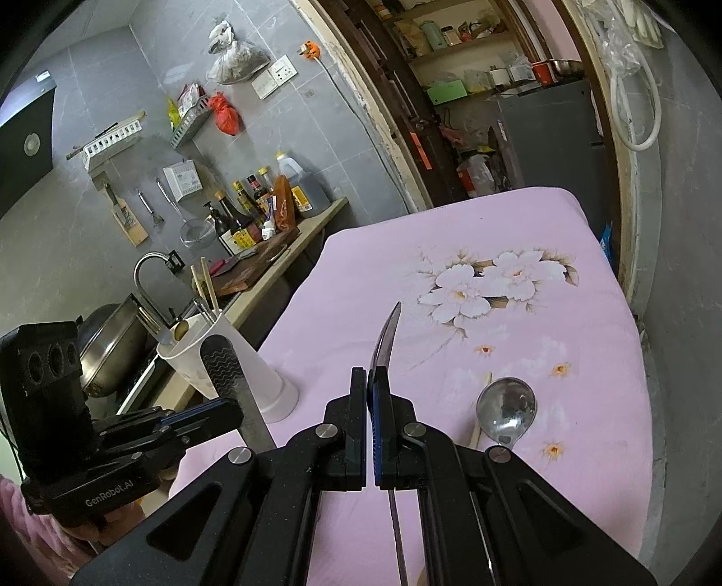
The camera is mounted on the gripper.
Relative to the camera, point (x=517, y=153) sits at a depth of 85 cm.
From the lens, point (x=411, y=262) is about 40 cm away.
Measured from the camera, point (x=162, y=297) is 83 cm away.
Looking through the camera, point (x=468, y=343) is about 24 cm away.
Of the pair point (x=549, y=267) and point (x=366, y=319), the one farther out is point (x=366, y=319).
The distance from the camera to point (x=389, y=285) is 38 cm.
The 3D distance between point (x=549, y=267) and point (x=468, y=343) comes to 13 cm.
